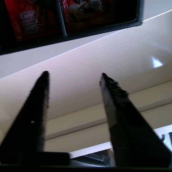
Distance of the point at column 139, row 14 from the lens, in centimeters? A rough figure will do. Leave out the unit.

16

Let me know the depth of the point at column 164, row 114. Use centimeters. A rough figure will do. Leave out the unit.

34

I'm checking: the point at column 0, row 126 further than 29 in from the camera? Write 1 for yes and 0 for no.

0

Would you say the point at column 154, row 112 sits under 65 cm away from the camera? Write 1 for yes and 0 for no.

1

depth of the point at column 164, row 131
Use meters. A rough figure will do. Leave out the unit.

0.32

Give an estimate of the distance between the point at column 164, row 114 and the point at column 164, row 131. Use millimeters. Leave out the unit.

35

